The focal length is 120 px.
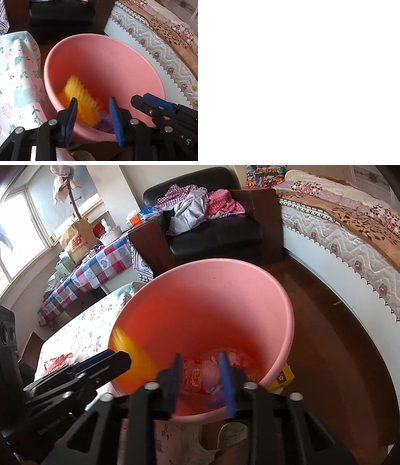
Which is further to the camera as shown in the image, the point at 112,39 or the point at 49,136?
the point at 112,39

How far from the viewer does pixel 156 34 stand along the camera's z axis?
0.709 m

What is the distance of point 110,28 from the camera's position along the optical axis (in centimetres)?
107.5

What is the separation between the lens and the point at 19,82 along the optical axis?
15.5 centimetres

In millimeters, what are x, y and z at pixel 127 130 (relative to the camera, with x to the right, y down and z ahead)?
(21, 37, 77)

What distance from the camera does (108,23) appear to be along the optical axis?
1.066m

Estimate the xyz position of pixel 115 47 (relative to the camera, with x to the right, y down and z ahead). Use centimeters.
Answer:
(4.1, -8.0, 27.4)

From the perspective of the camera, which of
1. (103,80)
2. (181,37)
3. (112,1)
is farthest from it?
(112,1)

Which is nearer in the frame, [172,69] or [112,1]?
[172,69]

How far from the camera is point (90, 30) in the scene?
1.034 metres

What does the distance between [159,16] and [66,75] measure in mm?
1050

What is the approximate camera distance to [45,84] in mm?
136

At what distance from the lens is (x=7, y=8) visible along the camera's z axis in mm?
454

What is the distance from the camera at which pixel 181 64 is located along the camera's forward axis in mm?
620

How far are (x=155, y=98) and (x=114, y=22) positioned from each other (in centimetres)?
101.6

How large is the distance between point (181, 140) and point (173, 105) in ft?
0.343

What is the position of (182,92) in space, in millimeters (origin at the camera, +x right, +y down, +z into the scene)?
(594, 100, 664)

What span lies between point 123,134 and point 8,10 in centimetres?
87.3

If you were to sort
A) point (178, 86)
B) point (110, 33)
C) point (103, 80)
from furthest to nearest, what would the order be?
point (110, 33)
point (178, 86)
point (103, 80)

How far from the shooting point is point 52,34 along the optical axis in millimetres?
840

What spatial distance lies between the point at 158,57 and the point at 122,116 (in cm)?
81.0

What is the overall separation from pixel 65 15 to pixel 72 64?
71.8 centimetres

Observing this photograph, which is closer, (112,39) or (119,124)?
(119,124)
